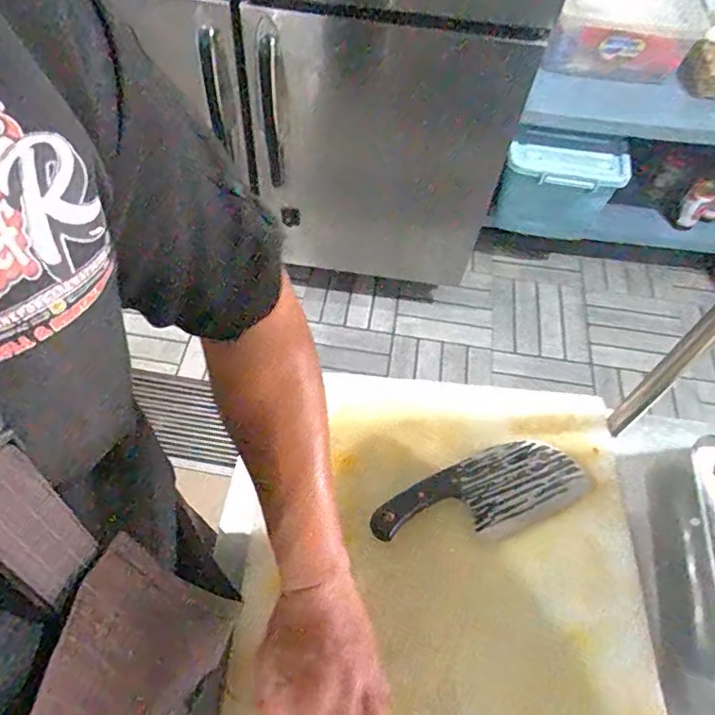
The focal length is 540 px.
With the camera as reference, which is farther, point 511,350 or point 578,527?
point 511,350

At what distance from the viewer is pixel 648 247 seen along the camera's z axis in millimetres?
1913

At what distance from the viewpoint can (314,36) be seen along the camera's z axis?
3.798 feet

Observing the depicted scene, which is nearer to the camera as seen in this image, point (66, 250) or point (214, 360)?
point (66, 250)

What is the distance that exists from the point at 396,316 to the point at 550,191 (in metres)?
0.60

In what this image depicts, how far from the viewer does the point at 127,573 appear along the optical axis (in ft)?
0.74

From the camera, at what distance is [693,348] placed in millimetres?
543

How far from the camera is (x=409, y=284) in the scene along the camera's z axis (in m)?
1.79

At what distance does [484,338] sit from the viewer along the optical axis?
176.6cm

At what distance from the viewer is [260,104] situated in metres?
1.16

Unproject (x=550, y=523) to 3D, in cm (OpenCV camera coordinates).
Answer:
(20.5, 17.7, 57.9)

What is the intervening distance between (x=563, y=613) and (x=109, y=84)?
21.98 inches

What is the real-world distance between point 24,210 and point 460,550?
1.681 feet

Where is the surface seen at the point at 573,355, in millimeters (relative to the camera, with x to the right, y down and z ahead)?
(710, -6, 1789)

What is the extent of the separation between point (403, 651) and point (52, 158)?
1.656 ft

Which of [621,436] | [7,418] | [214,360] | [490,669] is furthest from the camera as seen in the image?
[621,436]

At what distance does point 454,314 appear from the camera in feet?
5.94

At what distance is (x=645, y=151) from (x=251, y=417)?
177.5 cm

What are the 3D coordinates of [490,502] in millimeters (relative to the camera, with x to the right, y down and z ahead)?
(144, 157, 589)

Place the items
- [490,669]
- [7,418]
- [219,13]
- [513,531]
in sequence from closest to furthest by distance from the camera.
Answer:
[7,418]
[490,669]
[513,531]
[219,13]

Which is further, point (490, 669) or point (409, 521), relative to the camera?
point (409, 521)

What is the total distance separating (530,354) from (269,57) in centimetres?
114.5

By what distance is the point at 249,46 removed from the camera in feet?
3.58
